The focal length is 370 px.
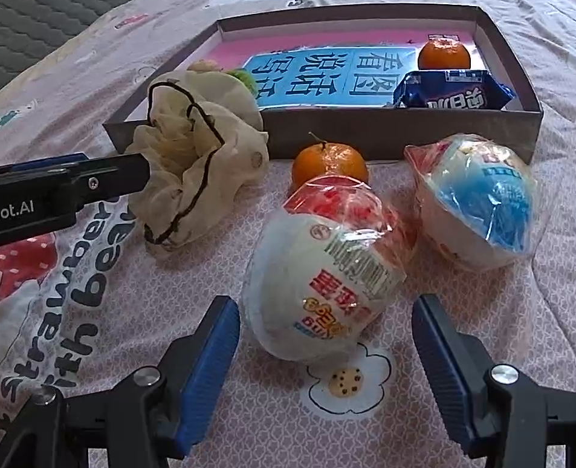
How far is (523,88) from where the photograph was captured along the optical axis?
0.191 meters

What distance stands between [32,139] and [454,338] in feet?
1.460

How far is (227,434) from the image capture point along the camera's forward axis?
128 millimetres

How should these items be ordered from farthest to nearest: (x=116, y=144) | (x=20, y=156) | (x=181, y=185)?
(x=20, y=156) > (x=116, y=144) > (x=181, y=185)

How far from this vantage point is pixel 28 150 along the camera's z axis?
331 mm

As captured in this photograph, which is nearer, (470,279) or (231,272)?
(470,279)

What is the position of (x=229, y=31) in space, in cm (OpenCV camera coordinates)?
(-7.5, -23.9, 39.2)

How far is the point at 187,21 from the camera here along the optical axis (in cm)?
48.8

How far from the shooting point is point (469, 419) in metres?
0.065

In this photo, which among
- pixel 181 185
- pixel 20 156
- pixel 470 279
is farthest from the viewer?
pixel 20 156

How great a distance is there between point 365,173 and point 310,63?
0.179 meters

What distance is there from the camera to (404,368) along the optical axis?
12.9 centimetres

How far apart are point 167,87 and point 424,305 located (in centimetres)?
18.2

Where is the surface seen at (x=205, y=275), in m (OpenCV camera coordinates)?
(-0.040, 0.020, 0.174)

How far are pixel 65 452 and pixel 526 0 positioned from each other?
1.971 feet

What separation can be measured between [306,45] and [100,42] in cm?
42.7

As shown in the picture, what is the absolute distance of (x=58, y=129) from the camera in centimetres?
33.9

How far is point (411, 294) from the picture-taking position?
147mm

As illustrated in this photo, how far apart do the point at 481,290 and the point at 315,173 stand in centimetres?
9.4

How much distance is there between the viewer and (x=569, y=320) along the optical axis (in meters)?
0.119

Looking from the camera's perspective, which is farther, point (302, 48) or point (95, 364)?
point (302, 48)

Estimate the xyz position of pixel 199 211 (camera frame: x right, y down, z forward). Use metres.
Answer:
(-0.041, -0.010, 0.169)

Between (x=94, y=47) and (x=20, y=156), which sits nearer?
(x=20, y=156)
